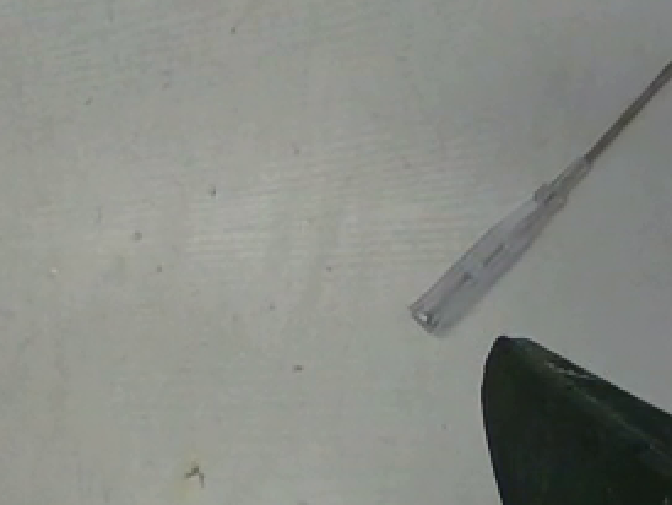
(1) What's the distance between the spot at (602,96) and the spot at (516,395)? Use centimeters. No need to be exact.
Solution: 26 cm.
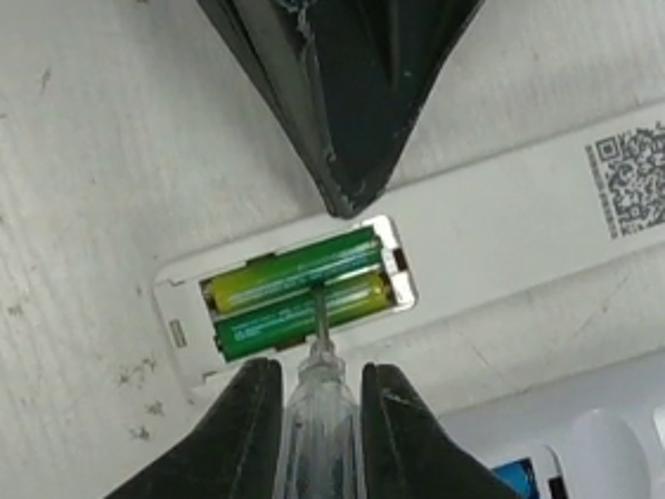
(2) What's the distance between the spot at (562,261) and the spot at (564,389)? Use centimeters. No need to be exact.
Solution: 4 cm.
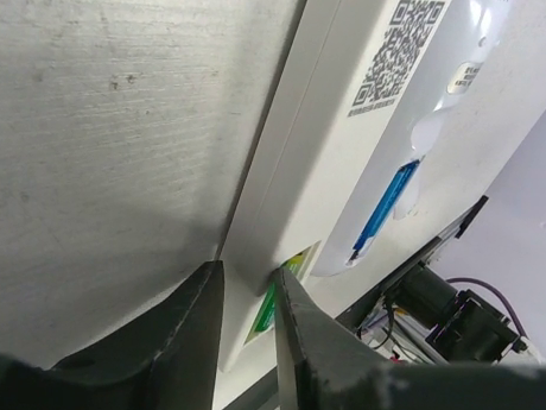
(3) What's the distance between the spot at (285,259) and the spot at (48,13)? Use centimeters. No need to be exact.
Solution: 10 cm.
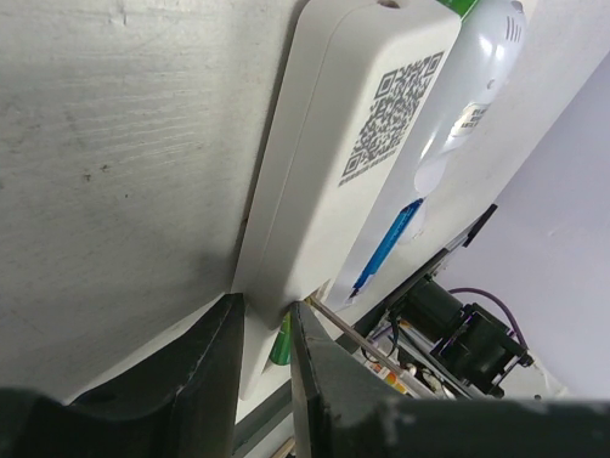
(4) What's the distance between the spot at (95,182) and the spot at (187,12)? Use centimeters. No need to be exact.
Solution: 3 cm.
